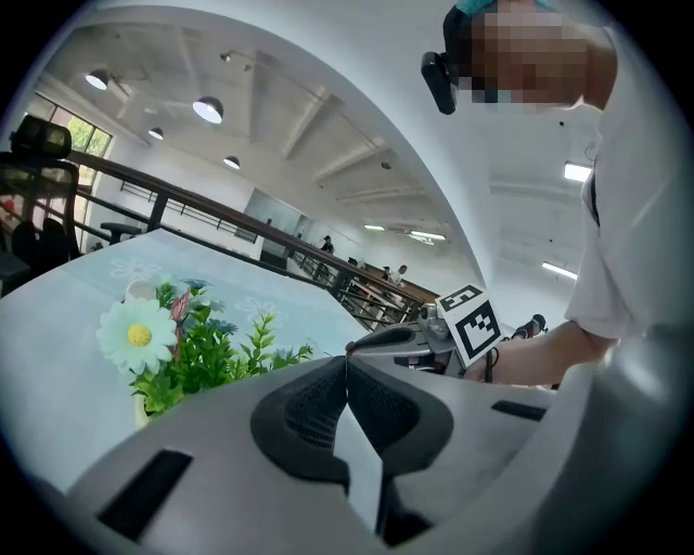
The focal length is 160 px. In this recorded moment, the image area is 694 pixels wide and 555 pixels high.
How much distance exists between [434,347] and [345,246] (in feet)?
18.899

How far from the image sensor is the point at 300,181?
18.266 ft

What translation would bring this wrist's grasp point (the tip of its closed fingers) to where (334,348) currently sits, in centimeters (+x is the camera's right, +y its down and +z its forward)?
(-4.2, 16.5, 36.2)

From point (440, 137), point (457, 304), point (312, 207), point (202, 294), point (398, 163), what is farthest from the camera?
point (312, 207)

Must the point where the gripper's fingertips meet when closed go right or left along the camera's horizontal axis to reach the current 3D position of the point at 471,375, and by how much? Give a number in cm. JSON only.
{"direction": "right", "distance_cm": 16.4}

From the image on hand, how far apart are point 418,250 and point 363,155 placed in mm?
3426

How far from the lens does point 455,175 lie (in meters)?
1.577

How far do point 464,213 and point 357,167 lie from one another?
333.2cm

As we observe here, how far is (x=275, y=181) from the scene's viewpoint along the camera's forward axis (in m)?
5.229

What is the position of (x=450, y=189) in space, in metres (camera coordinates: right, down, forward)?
(1.213, -1.013, 1.579)

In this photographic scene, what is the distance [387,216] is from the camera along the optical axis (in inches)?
220.86

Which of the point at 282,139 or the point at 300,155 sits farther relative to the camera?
the point at 300,155

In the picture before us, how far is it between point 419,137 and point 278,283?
1693 mm

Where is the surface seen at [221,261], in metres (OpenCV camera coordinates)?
(-0.554, -0.066, 0.632)

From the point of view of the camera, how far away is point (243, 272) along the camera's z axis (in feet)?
2.159

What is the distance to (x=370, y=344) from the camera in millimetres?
241

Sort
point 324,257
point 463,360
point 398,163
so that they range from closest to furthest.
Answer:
1. point 463,360
2. point 324,257
3. point 398,163

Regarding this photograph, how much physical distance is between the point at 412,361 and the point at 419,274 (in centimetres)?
548.0

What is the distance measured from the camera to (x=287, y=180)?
210.94 inches

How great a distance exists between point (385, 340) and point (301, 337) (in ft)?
0.912

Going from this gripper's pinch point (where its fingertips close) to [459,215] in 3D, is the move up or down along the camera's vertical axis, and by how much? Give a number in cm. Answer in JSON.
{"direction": "up", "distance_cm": 85.2}

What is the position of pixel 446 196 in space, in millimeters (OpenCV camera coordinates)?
(1126, -896, 1566)

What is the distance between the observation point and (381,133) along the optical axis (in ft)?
3.750

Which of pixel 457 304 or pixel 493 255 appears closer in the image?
pixel 457 304

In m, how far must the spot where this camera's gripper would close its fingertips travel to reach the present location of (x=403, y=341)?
0.126

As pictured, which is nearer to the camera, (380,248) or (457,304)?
(457,304)

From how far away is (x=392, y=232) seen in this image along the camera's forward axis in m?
5.603
